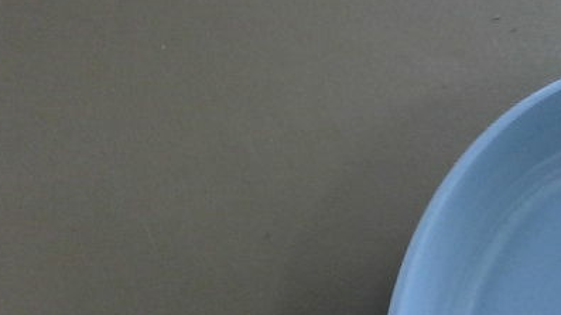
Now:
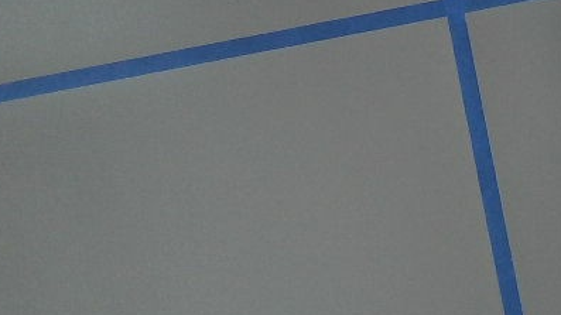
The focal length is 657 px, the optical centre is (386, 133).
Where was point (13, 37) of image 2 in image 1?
out of view
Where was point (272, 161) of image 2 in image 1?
out of view
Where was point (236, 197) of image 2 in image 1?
out of view
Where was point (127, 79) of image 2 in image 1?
out of view
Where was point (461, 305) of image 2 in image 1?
out of view
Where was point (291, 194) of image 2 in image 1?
out of view
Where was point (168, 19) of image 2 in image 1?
out of view
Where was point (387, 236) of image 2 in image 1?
out of view
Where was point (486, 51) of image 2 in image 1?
out of view
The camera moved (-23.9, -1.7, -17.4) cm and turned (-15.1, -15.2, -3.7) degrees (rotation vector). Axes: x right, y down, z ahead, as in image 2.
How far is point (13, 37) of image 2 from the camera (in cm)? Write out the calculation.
Same point in image 1: out of view, so can't triangulate
Estimated depth ≈ 36.8 cm
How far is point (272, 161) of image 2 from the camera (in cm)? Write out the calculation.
Same point in image 1: out of view, so can't triangulate
Estimated depth ≈ 36.3 cm
